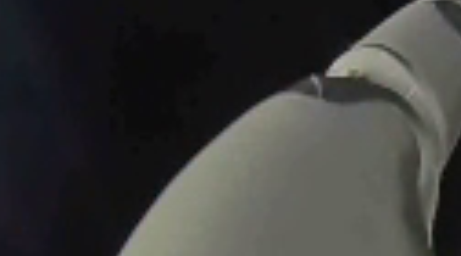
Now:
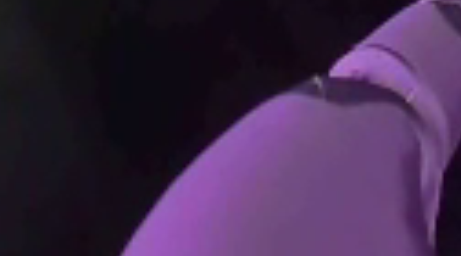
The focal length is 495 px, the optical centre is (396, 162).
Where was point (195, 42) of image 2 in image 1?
[200, 29]
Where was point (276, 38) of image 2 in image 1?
[280, 24]
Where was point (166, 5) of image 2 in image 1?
out of view
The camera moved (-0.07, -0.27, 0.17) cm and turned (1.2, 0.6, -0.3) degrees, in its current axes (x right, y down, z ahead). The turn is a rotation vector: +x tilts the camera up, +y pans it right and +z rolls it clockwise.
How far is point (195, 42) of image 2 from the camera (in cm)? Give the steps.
In image 1: (200, 29)
Lens distortion: too large to triangulate
Depth ~ 69.8 cm
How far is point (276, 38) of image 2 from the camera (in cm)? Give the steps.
In image 1: (280, 24)
Lens distortion: too large to triangulate
Depth ~ 67.8 cm
